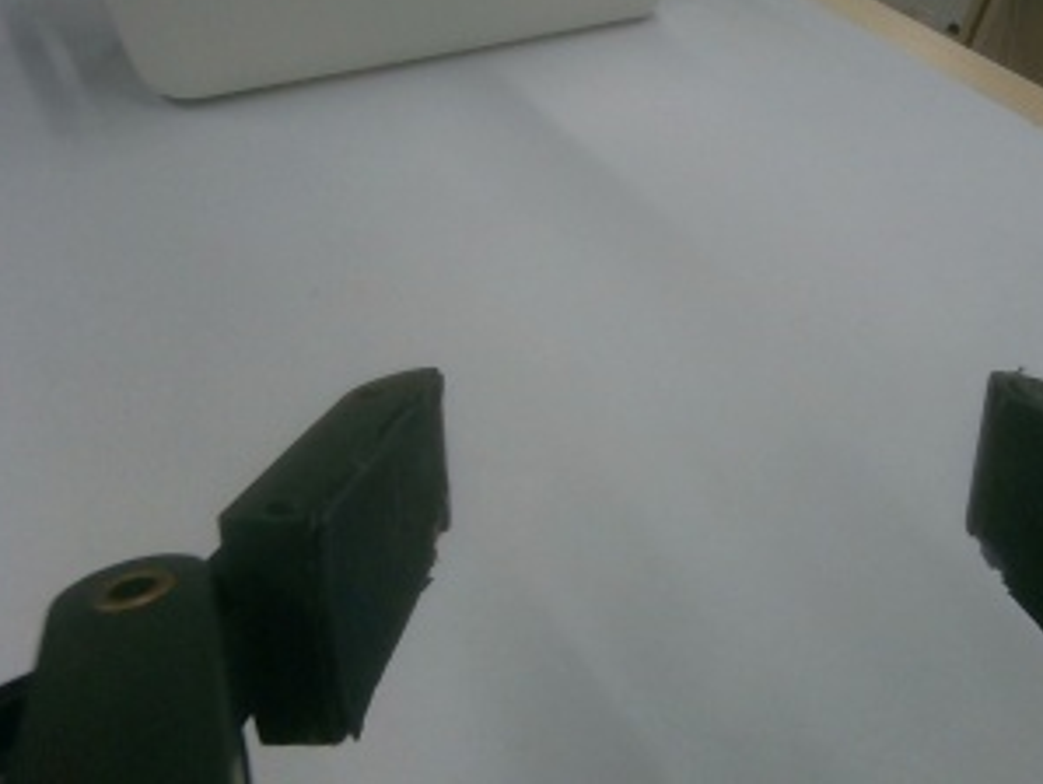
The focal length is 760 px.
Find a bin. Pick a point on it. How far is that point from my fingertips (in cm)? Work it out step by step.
Where the fingertips would meet: at (699, 408), depth ≈ 11.2 cm
Bin: at (372, 1), depth ≈ 33.0 cm
Ahead = object depth − fingertip depth = 33.0 − 11.2 = 21.8 cm
Right of the fingertips ≈ -12.5 cm
Down from the fingertips ≈ -16.4 cm
Total distance = √(ahead² + right² + down²) = √(21.8² + (-12.5)² + (-16.4)²) = 30.0 cm
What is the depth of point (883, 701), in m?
0.180
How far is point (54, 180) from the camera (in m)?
0.276
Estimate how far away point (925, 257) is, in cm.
30.4
